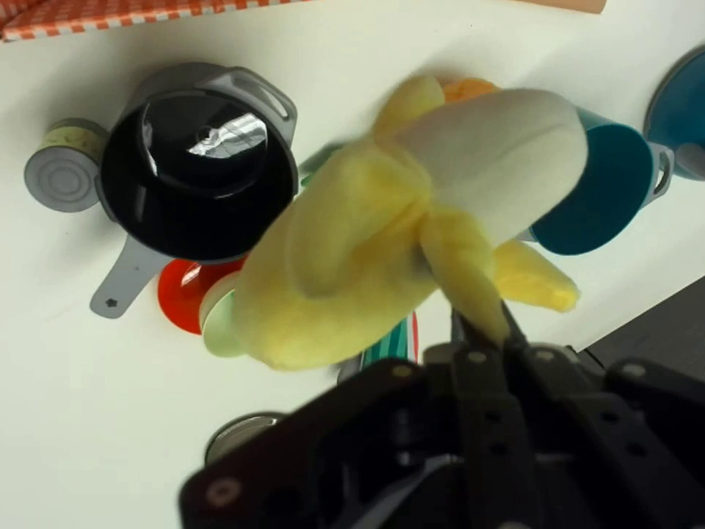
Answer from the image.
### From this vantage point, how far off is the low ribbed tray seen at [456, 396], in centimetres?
Can't see any low ribbed tray

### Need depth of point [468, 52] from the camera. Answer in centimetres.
41.9 centimetres

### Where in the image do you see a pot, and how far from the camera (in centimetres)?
[199, 214], 39.7 centimetres

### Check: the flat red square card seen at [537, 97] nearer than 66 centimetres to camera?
Flat red square card not found

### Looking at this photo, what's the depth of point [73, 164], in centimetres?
33.0 centimetres

